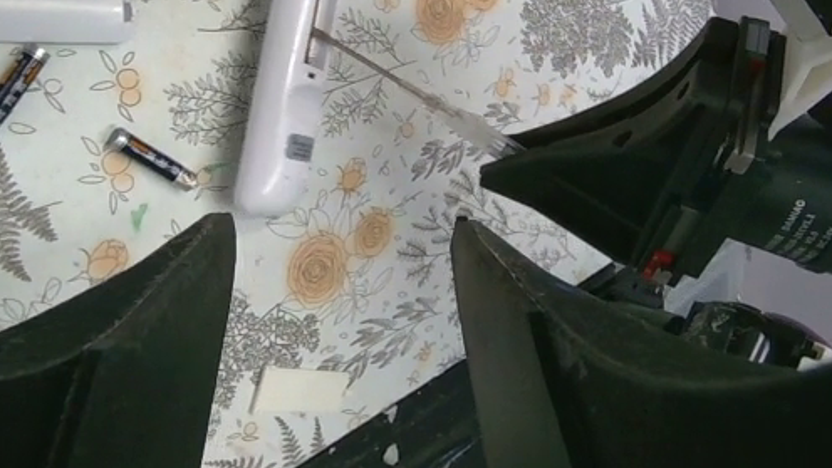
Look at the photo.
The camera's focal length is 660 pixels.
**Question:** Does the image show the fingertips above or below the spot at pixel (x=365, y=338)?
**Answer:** Above.

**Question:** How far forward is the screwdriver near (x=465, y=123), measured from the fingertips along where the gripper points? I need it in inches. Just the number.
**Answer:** 5.4

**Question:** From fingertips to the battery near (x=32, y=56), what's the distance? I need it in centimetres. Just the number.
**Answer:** 16.9

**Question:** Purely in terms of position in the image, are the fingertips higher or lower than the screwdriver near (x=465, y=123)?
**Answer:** Lower.

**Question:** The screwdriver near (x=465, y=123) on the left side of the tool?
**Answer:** Nope.

